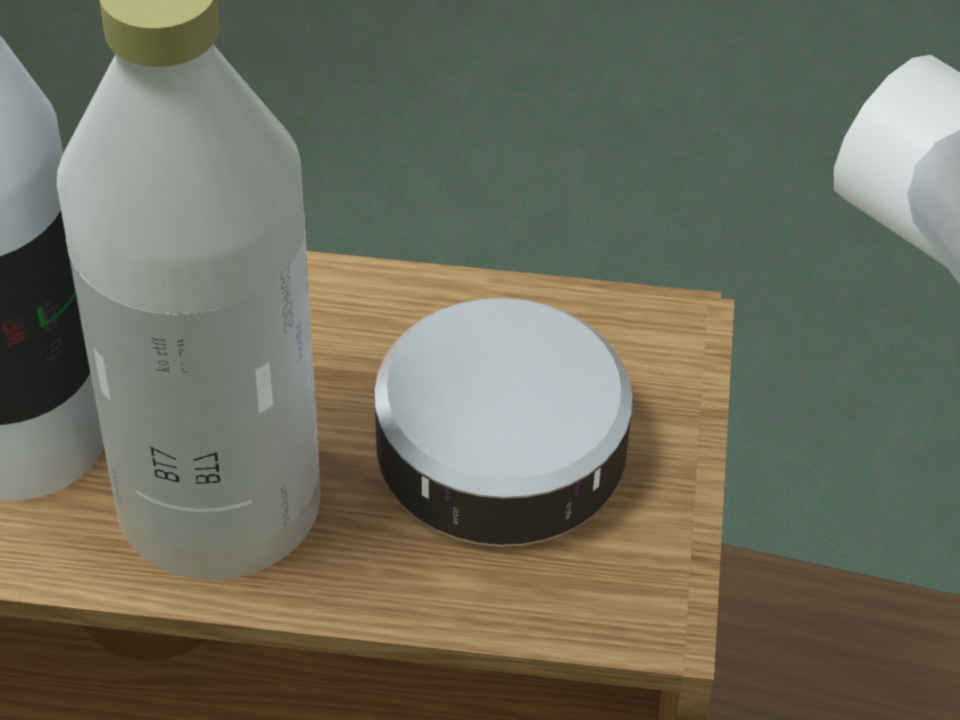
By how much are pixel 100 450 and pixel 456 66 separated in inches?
74.09

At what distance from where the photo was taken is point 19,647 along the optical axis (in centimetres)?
84.3

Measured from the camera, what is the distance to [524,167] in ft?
8.04

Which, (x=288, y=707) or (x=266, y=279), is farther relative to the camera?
(x=288, y=707)

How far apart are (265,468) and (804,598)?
464mm

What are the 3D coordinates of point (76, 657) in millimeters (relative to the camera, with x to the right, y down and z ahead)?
(-159, 117, 840)

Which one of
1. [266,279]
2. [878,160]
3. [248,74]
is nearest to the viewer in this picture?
[266,279]

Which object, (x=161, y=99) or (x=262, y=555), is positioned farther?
(x=262, y=555)

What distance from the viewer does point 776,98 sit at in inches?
99.82

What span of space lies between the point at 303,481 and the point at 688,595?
130mm

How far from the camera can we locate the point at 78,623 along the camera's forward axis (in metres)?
0.69

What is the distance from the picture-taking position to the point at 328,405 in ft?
2.42

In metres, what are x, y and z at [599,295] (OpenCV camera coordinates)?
(0.043, -0.023, 0.775)

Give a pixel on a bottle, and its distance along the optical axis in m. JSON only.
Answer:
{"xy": [193, 297], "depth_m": 0.588}

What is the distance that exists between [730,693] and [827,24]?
1735 mm

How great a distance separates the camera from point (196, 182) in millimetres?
569

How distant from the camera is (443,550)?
70.0 cm

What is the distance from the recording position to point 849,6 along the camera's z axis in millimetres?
2648
